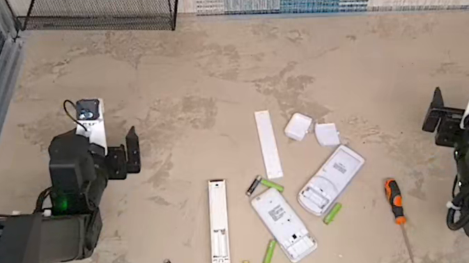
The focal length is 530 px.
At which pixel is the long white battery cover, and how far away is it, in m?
(265, 124), 1.052 m
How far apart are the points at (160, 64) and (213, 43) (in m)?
0.128
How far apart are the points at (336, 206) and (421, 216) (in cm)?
14.9
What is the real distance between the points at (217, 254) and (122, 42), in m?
0.543
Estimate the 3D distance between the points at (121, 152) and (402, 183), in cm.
51.3
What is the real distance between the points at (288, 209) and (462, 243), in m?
0.300
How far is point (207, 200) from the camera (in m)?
0.927
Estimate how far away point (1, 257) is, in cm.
47.7
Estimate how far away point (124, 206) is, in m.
0.949
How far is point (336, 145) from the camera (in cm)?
101.0
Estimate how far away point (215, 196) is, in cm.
92.7
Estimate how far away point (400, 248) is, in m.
0.893
